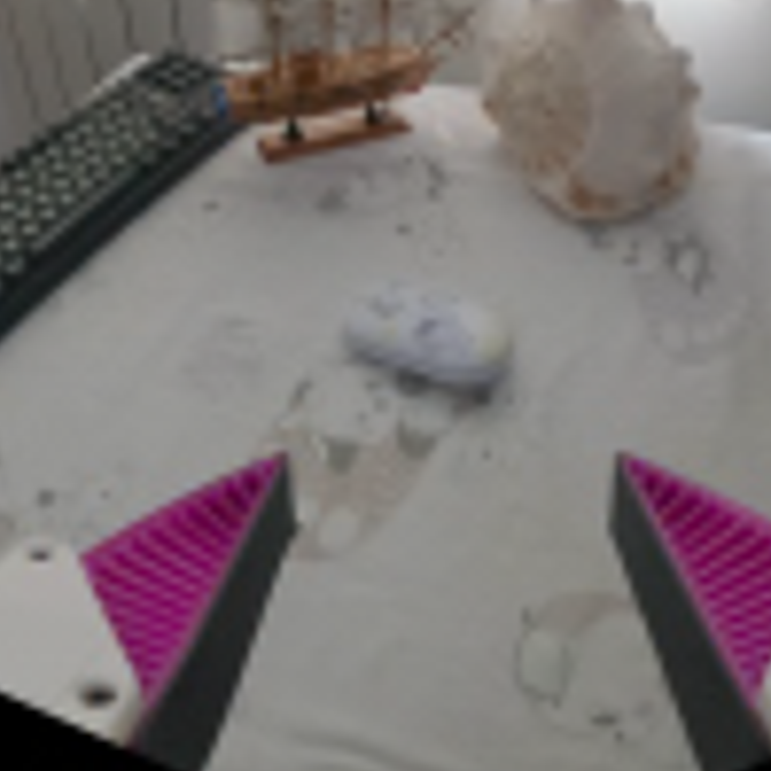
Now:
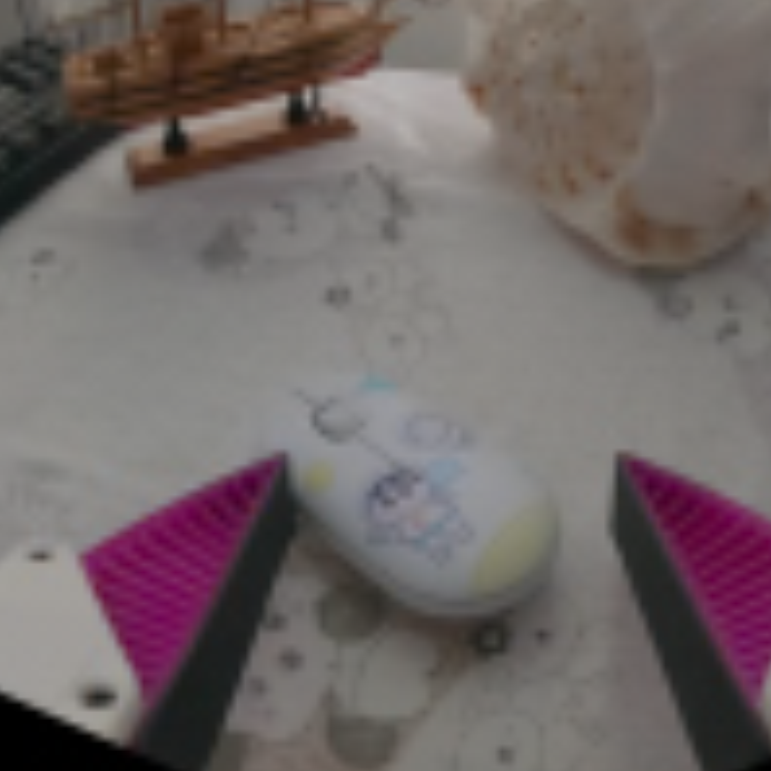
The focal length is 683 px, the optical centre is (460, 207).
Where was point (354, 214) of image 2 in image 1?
[410, 182]
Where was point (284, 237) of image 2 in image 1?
[368, 195]
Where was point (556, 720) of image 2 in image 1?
[512, 438]
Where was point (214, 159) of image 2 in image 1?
[319, 145]
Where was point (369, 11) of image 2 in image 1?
[422, 53]
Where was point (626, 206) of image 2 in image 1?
[575, 183]
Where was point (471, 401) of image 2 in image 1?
[477, 286]
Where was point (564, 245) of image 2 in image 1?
[538, 206]
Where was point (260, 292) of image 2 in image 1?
[357, 227]
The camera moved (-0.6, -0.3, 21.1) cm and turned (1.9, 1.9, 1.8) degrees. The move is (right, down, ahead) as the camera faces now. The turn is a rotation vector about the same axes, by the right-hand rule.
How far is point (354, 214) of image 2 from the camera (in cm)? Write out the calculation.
Same point in image 1: (410, 182)
Lens distortion: small
Corrected for the turn = (410, 182) rotated by (-1.9, -1.9, -1.8) degrees = (387, 207)
Disparity in x = 387 - 354 = 33 px
Pixels from centre = 387 - 460 = -73 px
Depth = (focal length × move right - pixels from centre × move ahead) / disparity = (683 × (-0.6) - (-73) × 21.1) / 33 = (-409.8 - (-1540.3)) / 33 = 1130.5 / 33 = 34.3 cm
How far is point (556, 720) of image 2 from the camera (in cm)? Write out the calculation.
Same point in image 1: (512, 438)
Lens distortion: too large to triangulate
Depth by eye ≈ 14.6 cm
